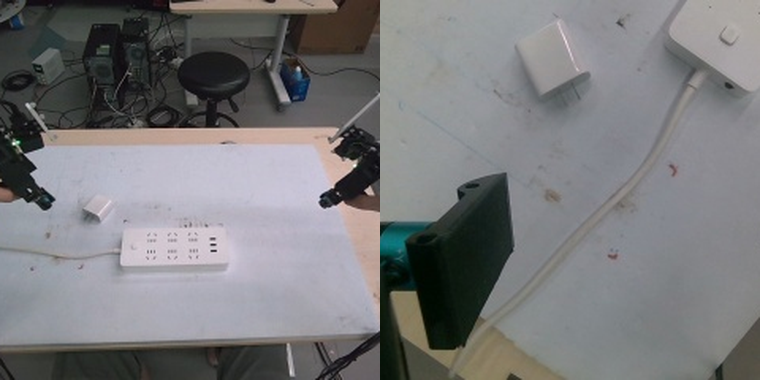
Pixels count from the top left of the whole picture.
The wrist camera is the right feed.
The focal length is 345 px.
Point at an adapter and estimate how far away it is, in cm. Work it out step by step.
Position in the image: (553, 59)
Endpoints: (537, 32), (565, 87)
Size in the image = √((565 - 537)² + (87 - 32)²) = 62 px
Actual size ≈ 4.9 cm
Distance from the camera = focal length · actual size / size in the image = 345 · 4.9 / 62 = 27.3 cm
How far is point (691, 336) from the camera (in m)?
0.325
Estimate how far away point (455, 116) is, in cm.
31.6
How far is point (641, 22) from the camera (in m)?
0.297
